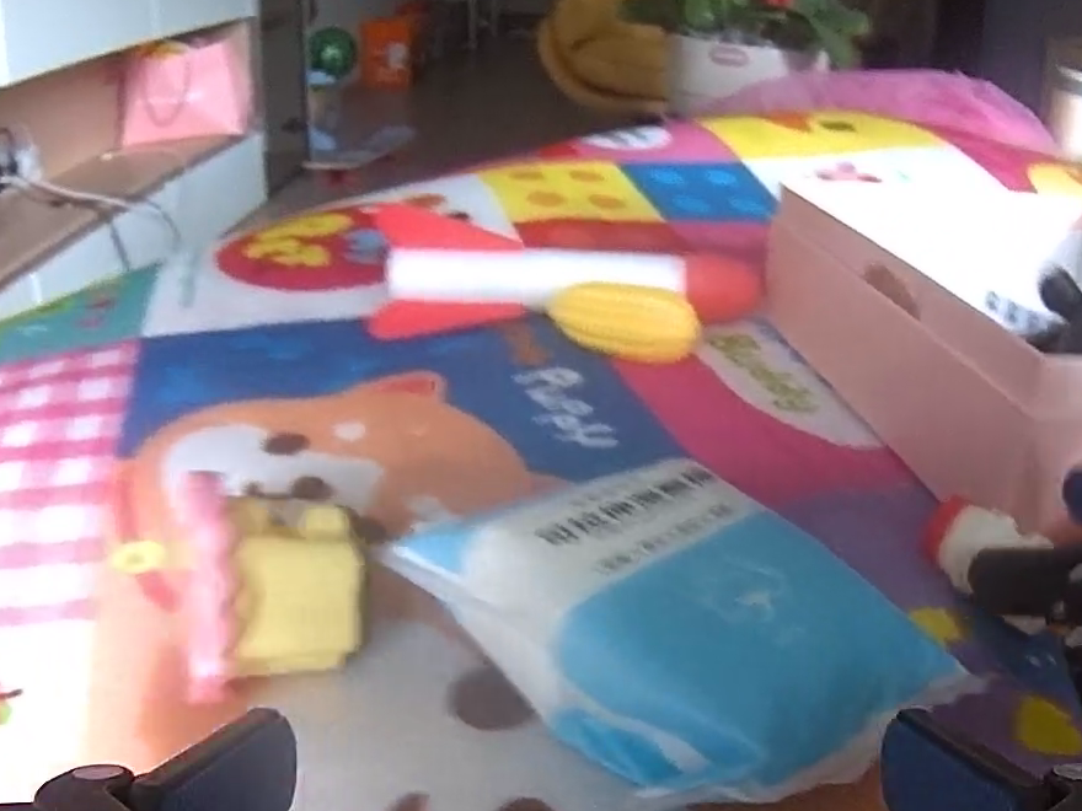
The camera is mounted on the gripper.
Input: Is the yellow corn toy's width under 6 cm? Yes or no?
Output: Yes
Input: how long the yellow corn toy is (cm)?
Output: 7
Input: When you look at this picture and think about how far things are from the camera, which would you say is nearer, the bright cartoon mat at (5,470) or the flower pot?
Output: bright cartoon mat
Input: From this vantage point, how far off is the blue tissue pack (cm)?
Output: 18
